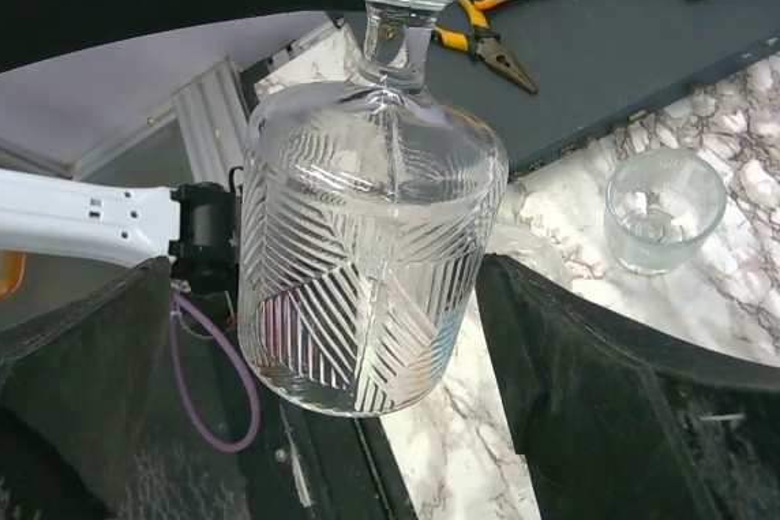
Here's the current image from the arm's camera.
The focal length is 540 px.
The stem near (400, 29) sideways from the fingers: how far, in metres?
Right: 0.017 metres
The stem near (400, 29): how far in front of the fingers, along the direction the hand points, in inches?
0.8 inches
